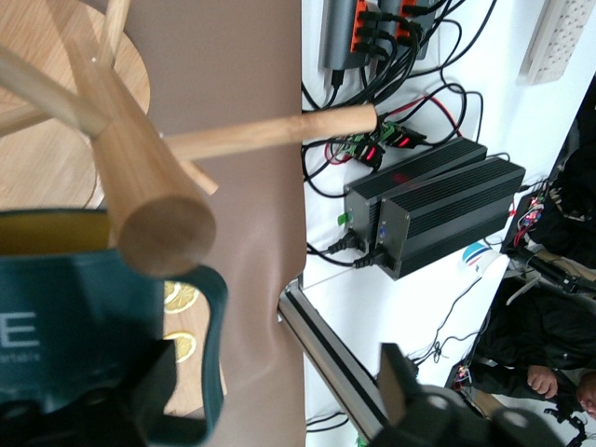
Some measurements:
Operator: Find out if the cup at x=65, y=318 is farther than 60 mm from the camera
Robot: Yes
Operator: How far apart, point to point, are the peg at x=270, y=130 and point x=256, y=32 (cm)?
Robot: Approximately 28.6 cm
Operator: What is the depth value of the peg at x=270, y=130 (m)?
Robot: Approximately 0.122 m
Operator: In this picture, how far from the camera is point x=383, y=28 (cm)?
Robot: Approximately 39.8 cm
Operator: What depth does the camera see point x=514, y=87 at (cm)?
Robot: Approximately 63.1 cm
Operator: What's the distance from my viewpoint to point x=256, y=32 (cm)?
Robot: Approximately 35.6 cm
